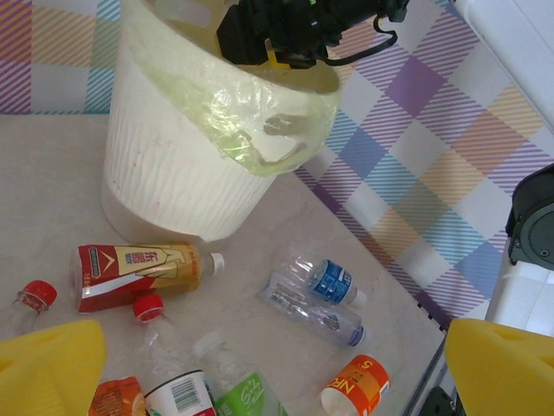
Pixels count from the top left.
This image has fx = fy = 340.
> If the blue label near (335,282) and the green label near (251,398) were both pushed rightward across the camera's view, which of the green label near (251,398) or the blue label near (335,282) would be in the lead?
the blue label
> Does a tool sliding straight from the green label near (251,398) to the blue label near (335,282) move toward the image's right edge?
yes
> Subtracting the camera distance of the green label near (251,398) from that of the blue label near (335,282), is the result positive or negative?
positive
